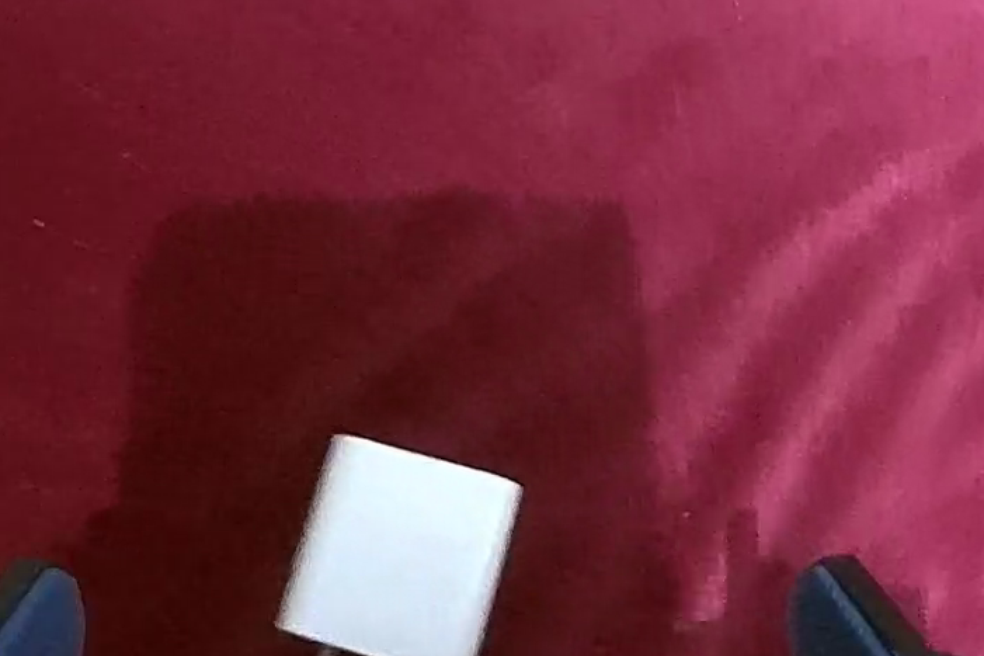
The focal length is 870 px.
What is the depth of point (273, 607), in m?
0.133
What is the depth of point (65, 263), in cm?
15.4
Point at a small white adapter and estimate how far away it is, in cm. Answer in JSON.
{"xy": [406, 534], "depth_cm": 11.5}
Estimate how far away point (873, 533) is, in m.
0.140
